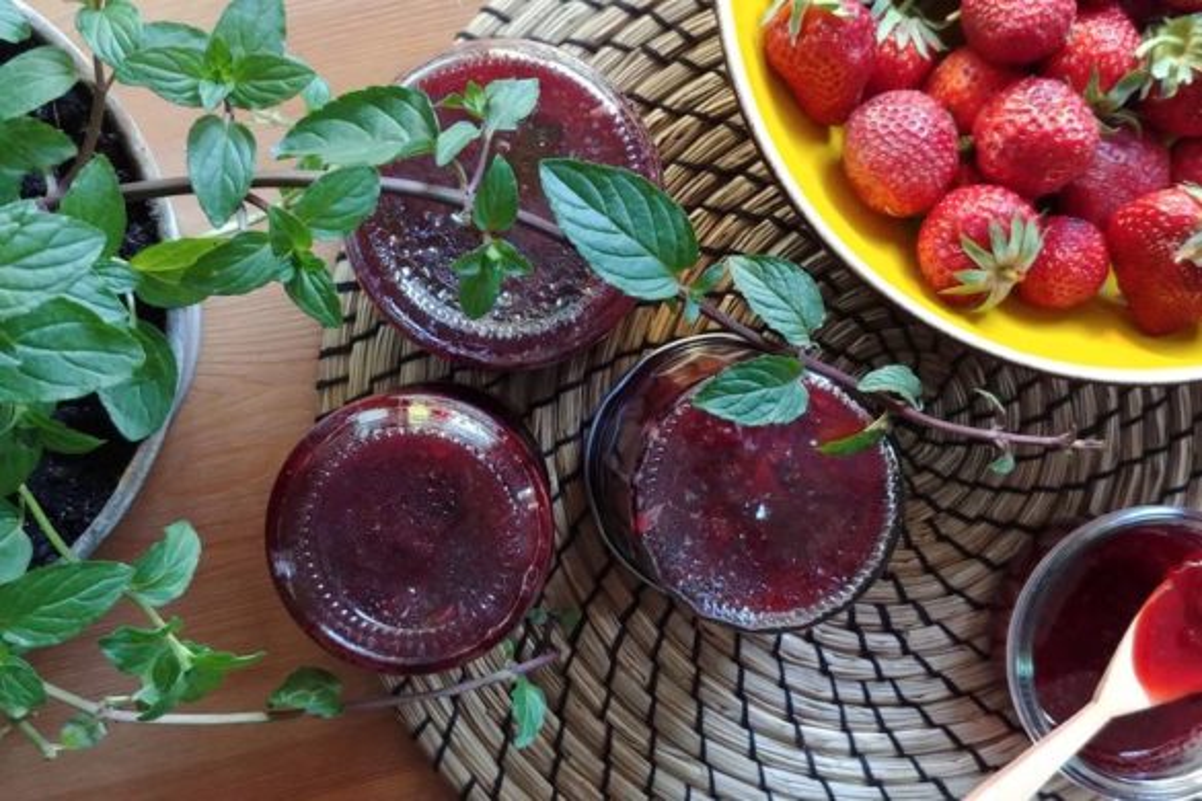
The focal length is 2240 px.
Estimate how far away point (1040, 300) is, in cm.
55.6
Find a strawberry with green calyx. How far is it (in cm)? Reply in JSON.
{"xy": [979, 245], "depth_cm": 54.1}
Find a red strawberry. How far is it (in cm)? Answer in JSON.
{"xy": [900, 153], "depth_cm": 54.4}
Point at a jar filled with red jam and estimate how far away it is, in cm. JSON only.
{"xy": [442, 235], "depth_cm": 55.4}
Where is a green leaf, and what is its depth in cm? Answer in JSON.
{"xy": [366, 128], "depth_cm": 46.8}
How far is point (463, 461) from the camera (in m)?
0.541
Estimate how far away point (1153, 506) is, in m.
0.582
